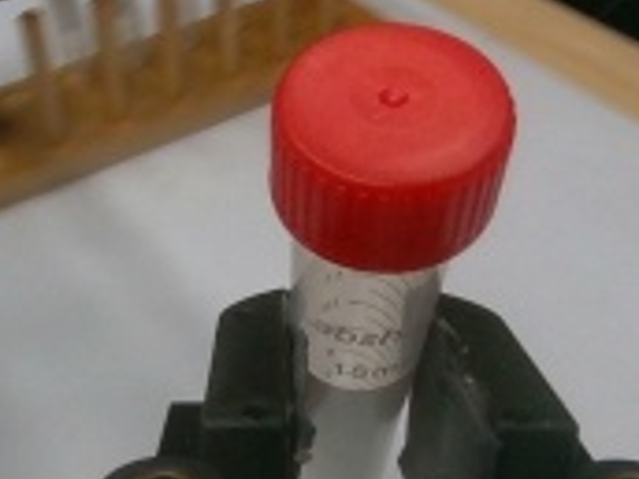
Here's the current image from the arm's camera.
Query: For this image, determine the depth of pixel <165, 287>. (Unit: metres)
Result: 0.315 metres
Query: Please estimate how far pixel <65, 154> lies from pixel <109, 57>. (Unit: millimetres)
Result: 46 millimetres
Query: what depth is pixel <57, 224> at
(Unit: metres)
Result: 0.339 metres
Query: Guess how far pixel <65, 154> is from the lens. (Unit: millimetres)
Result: 352 millimetres
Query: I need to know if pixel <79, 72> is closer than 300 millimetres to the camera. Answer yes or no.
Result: no
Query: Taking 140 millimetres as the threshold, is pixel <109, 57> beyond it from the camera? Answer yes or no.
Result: yes
